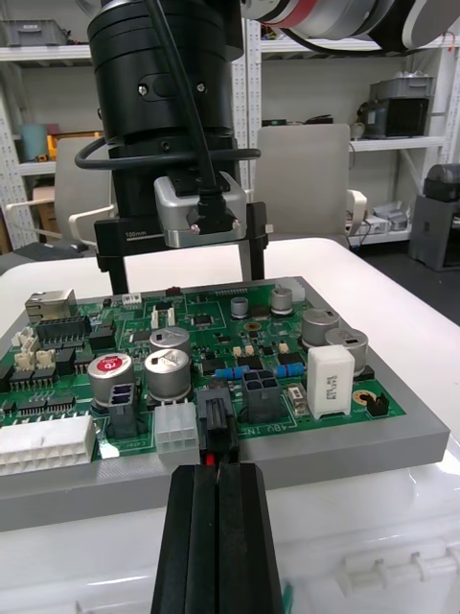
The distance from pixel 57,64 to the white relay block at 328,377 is 107.2 inches.
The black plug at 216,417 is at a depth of 4.9 inches.
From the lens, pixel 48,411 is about 6.0 inches away.
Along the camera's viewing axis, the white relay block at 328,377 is 5.2 inches out.
